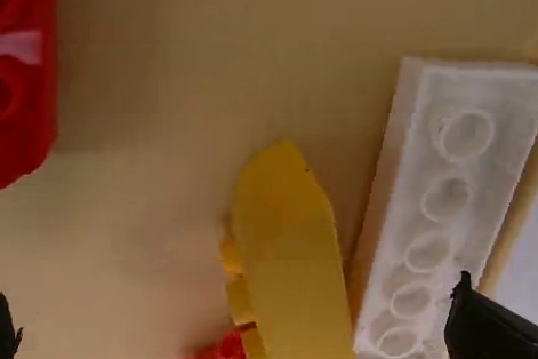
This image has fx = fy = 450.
Prompt: Tracing a straight line with your finger from the white studded block at [448, 218] toward the yellow sloped block at [295, 277], do you move right or left?
Response: left

Prompt: A point further along the ray from the yellow sloped block at [295, 277] past the white studded block at [448, 218] lies on which side of the white studded block at [448, 218], left or right?
Response: right

